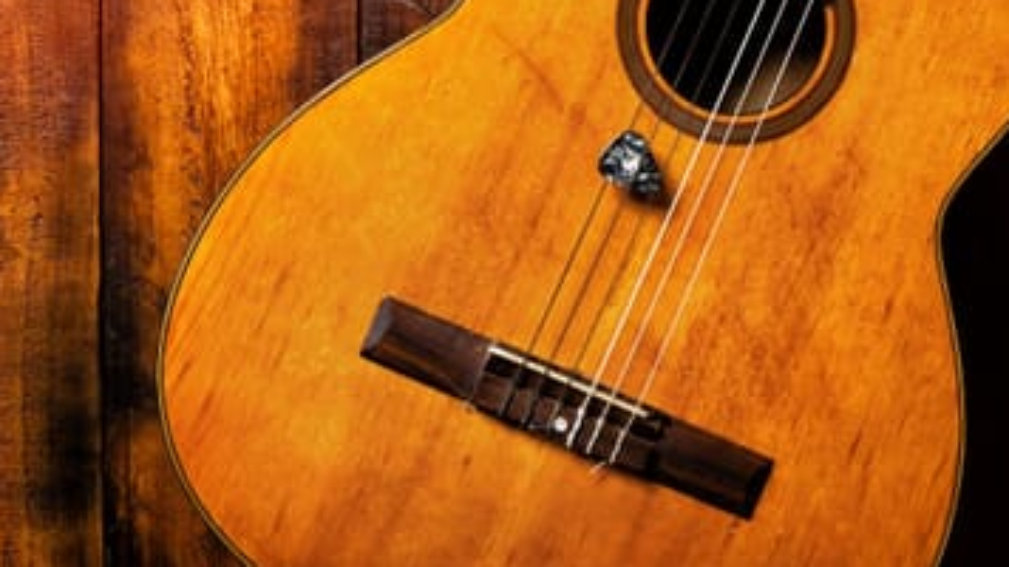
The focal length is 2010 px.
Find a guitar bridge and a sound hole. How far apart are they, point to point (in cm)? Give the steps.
Guitar bridge: pixel (568, 409), depth ~ 88.4 cm
Sound hole: pixel (729, 35), depth ~ 95.1 cm
Difference across the image ~ 18.7 cm
Depth difference = 95.1 - 88.4 = 6.7 cm
Straight-line distance = sqrt(difference across the image**2 + depth difference**2) = sqrt(18.7**2 + 6.7**2) = 19.9 cm
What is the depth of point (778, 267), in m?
0.894
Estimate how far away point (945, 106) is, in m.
0.899
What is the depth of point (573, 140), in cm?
90.1
